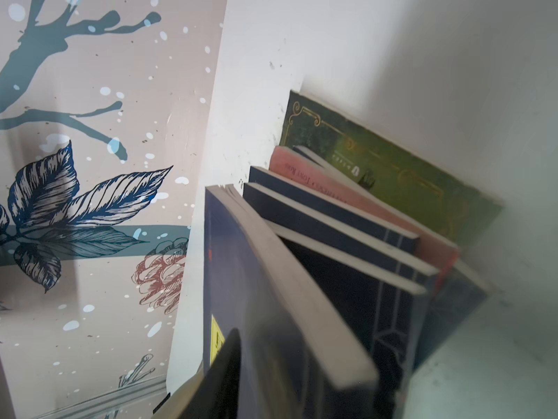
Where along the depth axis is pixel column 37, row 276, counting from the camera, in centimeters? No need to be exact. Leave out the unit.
49

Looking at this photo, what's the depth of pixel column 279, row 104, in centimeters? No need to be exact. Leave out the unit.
23

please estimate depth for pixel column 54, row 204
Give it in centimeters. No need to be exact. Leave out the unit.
43

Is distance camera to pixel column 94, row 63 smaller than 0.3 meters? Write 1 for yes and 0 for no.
0

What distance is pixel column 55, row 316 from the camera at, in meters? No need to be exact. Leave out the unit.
0.55

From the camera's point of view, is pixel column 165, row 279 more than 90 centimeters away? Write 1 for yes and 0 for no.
0

